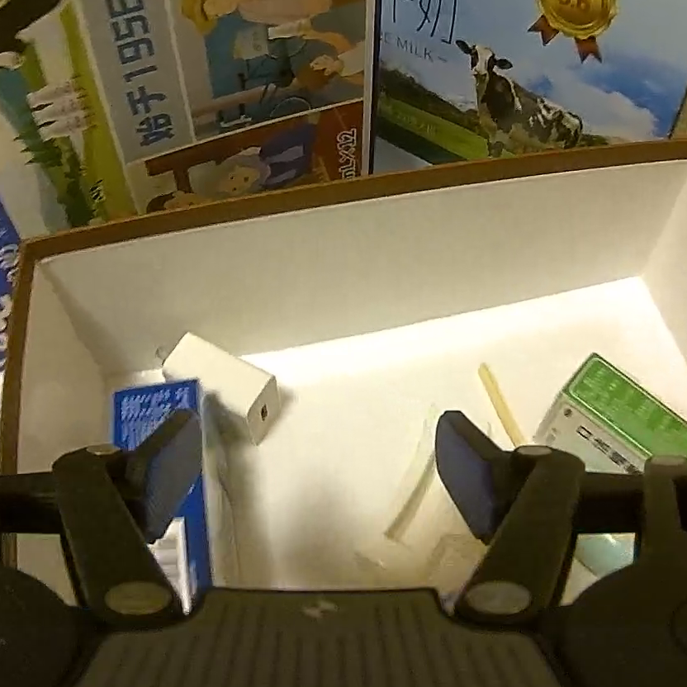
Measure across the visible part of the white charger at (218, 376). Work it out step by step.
Real size ≈ 6.1 cm
Opposite edges: (176, 345), (274, 418)
Size in the image = √((274 − 176)² + (418 − 345)²) = 122 px
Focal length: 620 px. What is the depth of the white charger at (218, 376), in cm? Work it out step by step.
Distance from the camera = focal length × real size / size in the image = 620 × 6.1 / 122 = 31.0 cm
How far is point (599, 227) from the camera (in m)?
0.32
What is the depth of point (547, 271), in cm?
34.0
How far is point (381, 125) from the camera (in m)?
0.45
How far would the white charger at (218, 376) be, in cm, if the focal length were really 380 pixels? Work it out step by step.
Distance from the camera = focal length × real size / size in the image = 380 × 6.1 / 122 = 19.0 cm
